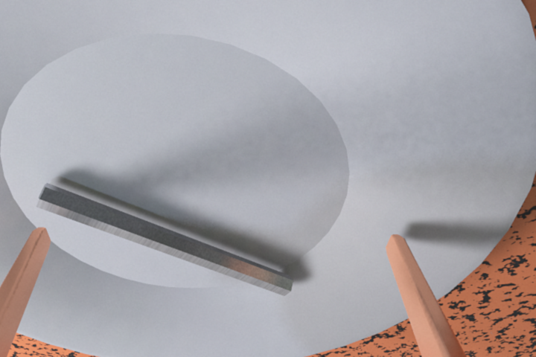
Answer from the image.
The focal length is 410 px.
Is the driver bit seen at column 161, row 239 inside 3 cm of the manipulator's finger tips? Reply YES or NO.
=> YES
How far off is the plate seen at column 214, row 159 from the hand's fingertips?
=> ~2 cm
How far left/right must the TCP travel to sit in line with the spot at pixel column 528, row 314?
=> right 11 cm
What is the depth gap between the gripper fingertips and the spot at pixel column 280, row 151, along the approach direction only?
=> ~1 cm
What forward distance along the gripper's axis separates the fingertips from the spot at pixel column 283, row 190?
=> ~1 cm
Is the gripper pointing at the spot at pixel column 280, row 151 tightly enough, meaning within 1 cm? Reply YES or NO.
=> NO
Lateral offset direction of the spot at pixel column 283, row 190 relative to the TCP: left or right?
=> right
